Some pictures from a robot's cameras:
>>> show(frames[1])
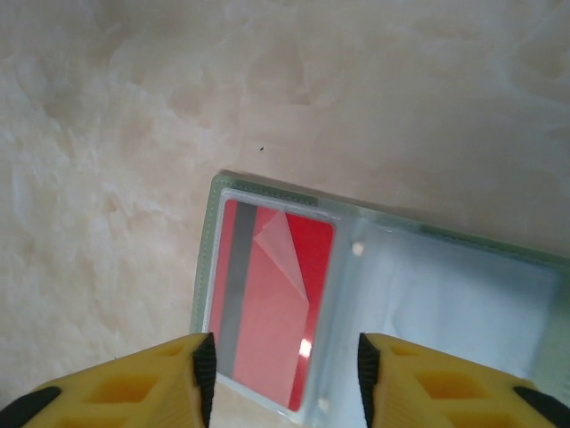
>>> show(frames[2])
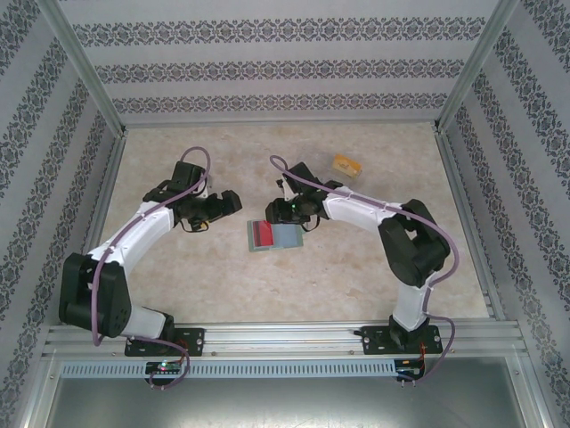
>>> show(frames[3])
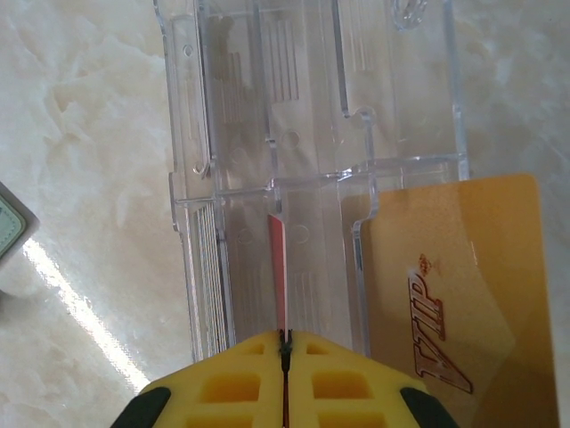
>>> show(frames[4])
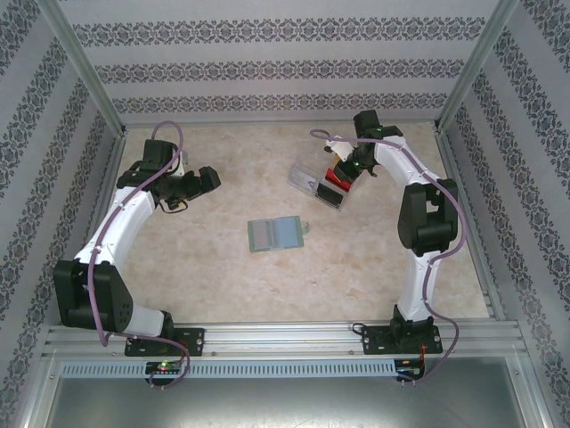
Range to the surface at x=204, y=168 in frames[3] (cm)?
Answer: Roughly 18.3 centimetres.
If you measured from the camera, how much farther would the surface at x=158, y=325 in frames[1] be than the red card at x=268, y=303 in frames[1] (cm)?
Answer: Roughly 5.4 centimetres.
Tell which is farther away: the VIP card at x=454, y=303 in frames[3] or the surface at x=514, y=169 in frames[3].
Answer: The surface at x=514, y=169 in frames[3].
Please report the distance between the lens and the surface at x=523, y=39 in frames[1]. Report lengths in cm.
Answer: Roughly 11.2 centimetres.
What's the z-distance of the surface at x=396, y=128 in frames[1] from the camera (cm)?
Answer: Roughly 13.4 centimetres.
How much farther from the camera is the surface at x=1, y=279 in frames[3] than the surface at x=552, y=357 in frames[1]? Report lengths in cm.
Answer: 8.0 centimetres.
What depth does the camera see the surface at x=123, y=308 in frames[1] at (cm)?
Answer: Roughly 22.5 centimetres.
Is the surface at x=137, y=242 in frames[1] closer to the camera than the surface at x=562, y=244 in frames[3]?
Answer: No.
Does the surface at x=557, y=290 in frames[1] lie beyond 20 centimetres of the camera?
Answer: No.
